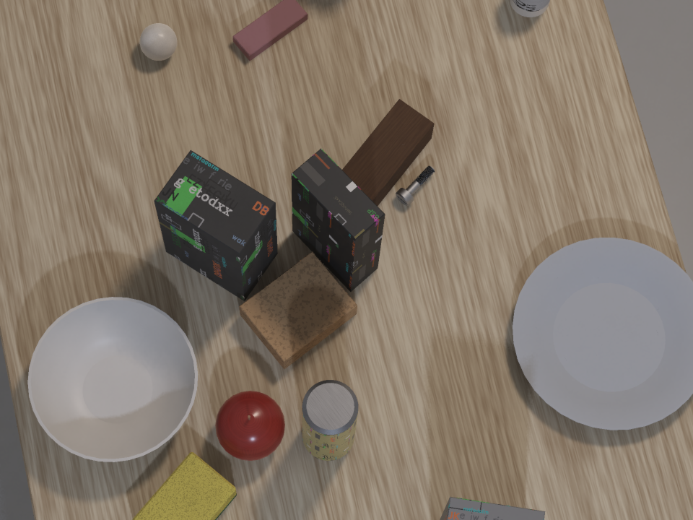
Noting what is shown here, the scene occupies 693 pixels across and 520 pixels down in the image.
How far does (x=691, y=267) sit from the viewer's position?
2.723m

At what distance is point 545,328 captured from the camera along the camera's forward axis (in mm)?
1863

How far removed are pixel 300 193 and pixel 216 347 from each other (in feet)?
0.670

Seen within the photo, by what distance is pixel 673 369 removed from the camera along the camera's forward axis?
1.851 meters

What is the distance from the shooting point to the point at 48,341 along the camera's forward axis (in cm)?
180.9

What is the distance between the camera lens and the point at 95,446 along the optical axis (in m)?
1.799

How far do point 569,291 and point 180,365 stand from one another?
0.408 m

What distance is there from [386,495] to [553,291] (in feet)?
0.894

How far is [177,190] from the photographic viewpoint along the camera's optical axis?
1.734m

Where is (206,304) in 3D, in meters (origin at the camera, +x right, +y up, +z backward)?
(-0.145, -0.046, -1.870)

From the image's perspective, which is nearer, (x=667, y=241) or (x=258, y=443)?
(x=258, y=443)

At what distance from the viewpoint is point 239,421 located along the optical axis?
5.807ft

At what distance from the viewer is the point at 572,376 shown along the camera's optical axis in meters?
1.852

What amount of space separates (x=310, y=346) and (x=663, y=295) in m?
0.369

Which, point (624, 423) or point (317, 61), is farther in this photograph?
point (317, 61)

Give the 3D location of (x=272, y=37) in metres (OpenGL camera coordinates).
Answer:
(-0.079, 0.238, -1.944)
